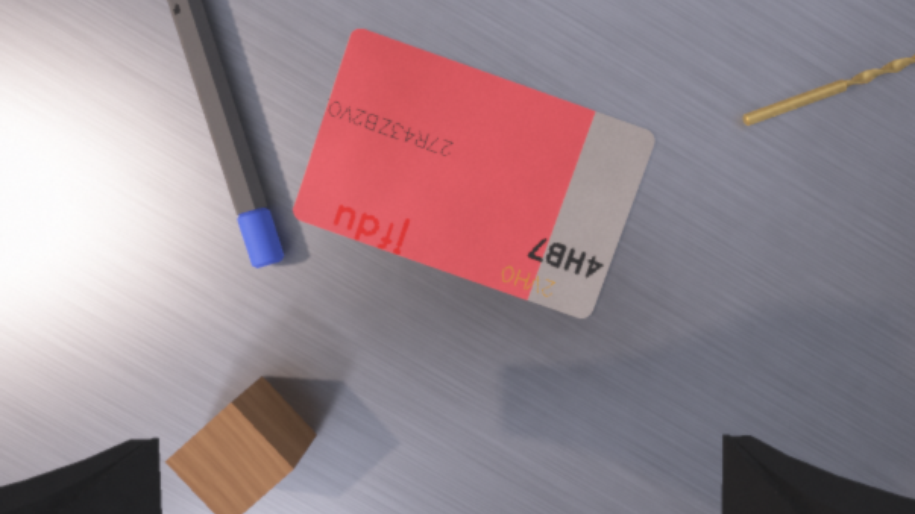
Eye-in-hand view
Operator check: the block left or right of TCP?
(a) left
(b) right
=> (a)
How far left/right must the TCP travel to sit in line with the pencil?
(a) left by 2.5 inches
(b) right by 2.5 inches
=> (a)
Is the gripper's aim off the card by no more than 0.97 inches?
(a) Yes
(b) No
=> (b)
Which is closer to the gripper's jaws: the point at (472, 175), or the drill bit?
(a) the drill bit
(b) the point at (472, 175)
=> (b)
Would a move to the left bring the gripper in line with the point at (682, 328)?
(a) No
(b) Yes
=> (a)
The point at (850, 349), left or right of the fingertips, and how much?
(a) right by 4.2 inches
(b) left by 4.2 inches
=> (a)
